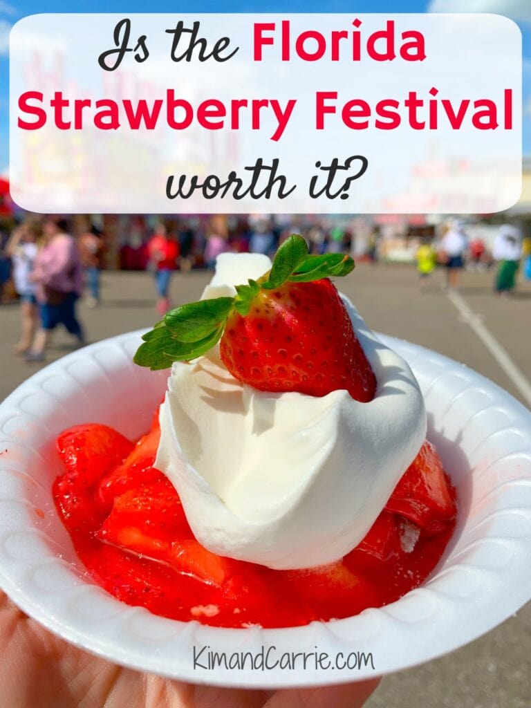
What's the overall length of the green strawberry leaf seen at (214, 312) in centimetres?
~5.8 cm
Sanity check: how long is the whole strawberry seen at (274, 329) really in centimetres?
~5.3 cm
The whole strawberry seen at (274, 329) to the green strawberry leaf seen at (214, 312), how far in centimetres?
~1.6 cm
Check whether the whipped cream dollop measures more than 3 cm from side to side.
Yes
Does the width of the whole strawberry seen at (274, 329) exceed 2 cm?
Yes
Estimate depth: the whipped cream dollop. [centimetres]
~22.3 cm
